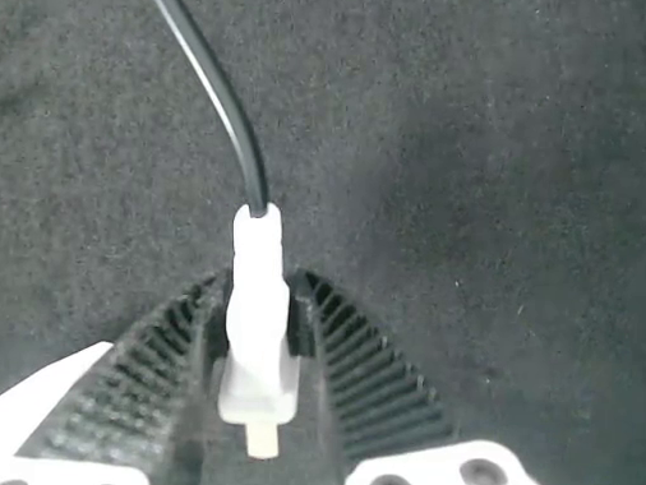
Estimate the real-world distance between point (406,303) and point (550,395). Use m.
0.049

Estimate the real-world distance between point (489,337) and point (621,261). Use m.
0.044

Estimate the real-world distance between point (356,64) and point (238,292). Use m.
0.090

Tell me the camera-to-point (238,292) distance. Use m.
0.116

